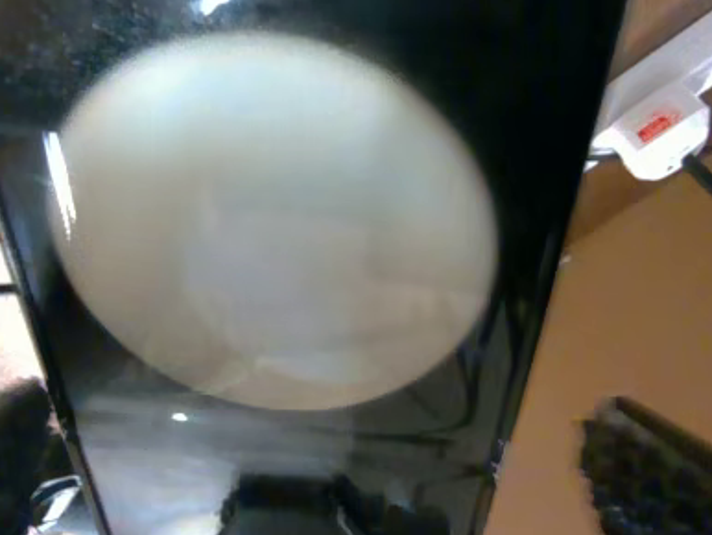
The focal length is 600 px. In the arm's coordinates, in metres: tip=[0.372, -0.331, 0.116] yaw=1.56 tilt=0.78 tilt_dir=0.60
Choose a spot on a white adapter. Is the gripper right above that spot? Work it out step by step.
White adapter: at (653, 115)
Where the gripper would land: (323, 423)
Gap right in the picture: about 0.261 m
Gap up in the picture: about -0.172 m, ignoring height (the point only appears above the landing spot because of the viewpoint)
Picture right, in the arm's axes = (cos(yaw), sin(yaw)) = (cos(1.56), sin(1.56)) = (0.011, 1.000)
Picture up, in the arm's axes = (-sin(yaw), cos(yaw)) = (-1.000, 0.011)
Move = gap right * picture right + gap up * picture up = 0.261 * (0.011, 1.000) + (-0.172) * (-1.000, 0.011) = (0.175, 0.259) m
Goal = tip + move = (0.372, -0.331) + (0.175, 0.259) = (0.547, -0.072) m
Distance to move = sqrt(0.175^2 + 0.259^2) = 0.313 m
Lined up (within 0.02 m)? 0.313 >= 0.02, so no
